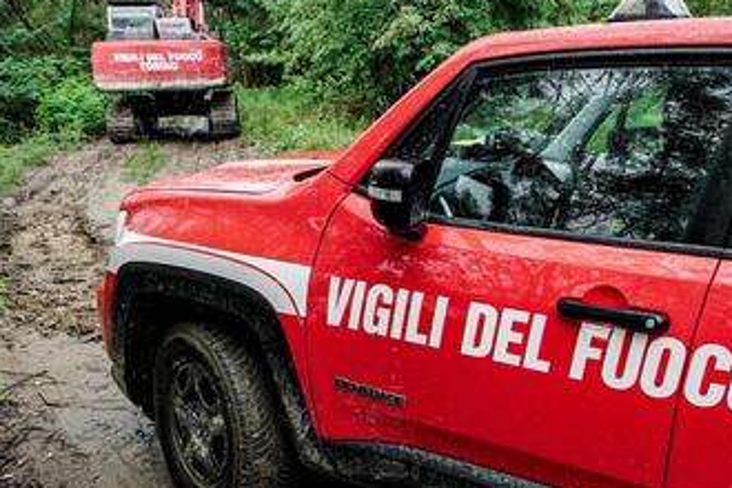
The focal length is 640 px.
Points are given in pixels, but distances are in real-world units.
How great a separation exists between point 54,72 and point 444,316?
764 inches

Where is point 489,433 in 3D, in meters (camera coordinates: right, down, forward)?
(0.36, 0.53, 1.83)

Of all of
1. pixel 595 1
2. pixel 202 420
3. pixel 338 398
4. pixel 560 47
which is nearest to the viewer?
pixel 560 47

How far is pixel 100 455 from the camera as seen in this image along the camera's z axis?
342 centimetres

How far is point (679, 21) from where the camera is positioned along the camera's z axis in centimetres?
158

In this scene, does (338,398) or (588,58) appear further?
(338,398)

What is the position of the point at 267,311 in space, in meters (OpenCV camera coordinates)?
(-0.31, 0.22, 2.38)

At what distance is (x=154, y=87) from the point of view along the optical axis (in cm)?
1196

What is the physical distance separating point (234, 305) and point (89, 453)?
1.44 metres

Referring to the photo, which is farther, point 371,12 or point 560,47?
point 371,12

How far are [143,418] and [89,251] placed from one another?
3.68 metres

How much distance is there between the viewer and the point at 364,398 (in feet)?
7.06

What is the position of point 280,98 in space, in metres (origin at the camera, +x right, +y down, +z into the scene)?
(-1.80, -3.42, 15.66)

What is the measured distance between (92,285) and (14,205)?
395 cm

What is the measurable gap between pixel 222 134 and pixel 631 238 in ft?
38.4

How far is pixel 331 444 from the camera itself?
2.32m

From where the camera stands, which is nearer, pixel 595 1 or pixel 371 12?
pixel 371 12

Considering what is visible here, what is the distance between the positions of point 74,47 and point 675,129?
21954mm

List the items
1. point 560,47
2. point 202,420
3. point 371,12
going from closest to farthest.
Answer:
point 560,47
point 202,420
point 371,12

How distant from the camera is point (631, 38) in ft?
5.34

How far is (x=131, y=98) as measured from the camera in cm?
1330

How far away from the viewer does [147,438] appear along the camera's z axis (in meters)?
3.51

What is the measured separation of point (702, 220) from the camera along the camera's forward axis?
1.45 metres
